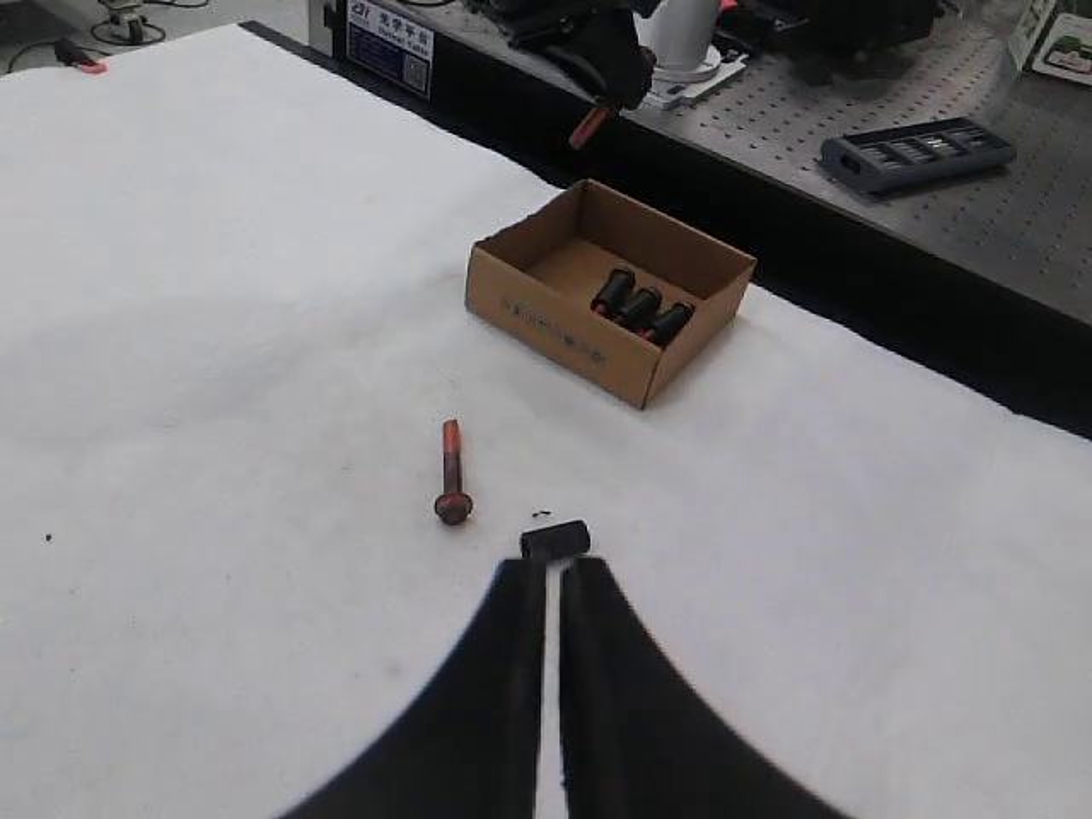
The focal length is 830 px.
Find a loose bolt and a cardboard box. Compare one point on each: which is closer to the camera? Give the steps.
Loose bolt: at (453, 470), depth ≈ 47.1 cm
Cardboard box: at (555, 314), depth ≈ 54.9 cm
Depths: 47.1 < 54.9
Closer to the camera: loose bolt
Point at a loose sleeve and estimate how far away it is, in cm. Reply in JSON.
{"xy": [555, 540], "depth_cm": 44.6}
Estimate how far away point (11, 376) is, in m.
0.49
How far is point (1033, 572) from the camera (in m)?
0.49
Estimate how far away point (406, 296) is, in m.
0.60
